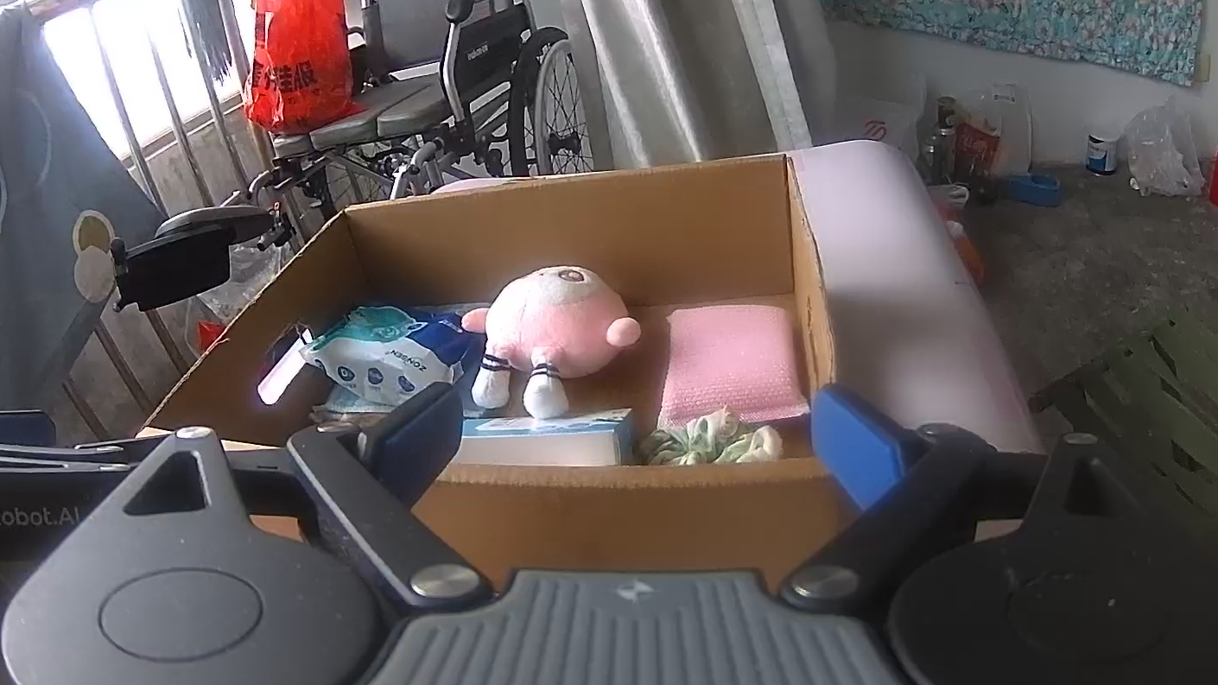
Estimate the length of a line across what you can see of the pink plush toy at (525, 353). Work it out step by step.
Real size ≈ 12.3 cm
Edge pixels: (475, 402), (602, 279)
Size in pixels = √((602 - 475)² + (402 - 279)²) = 177 px
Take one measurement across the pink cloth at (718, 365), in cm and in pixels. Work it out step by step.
Real size ≈ 8.5 cm
Edge pixels: (667, 367), (796, 362)
Size in pixels = √((796 - 667)² + (367 - 362)²) = 129 px
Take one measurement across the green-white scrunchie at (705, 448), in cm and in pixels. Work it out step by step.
Real size ≈ 7.8 cm
Edge pixels: (644, 441), (778, 432)
Size in pixels = √((778 - 644)² + (441 - 432)²) = 134 px
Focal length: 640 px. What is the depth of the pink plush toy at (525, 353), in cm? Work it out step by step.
Depth = focal length × real size / size in pixels = 640 × 12.3 / 177 = 44.5 cm
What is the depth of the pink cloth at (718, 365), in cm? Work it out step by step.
Depth = focal length × real size / size in pixels = 640 × 8.5 / 129 = 42.2 cm
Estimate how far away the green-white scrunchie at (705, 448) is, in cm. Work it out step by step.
Depth = focal length × real size / size in pixels = 640 × 7.8 / 134 = 37.3 cm
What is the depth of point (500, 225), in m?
0.52
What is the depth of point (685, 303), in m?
0.52
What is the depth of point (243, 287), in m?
1.36
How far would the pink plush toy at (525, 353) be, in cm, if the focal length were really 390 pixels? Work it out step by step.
Depth = focal length × real size / size in pixels = 390 × 12.3 / 177 = 27.1 cm
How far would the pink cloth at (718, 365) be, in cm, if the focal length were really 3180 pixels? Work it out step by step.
Depth = focal length × real size / size in pixels = 3180 × 8.5 / 129 = 209.5 cm
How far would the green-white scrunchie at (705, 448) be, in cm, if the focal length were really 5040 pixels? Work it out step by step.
Depth = focal length × real size / size in pixels = 5040 × 7.8 / 134 = 293.4 cm
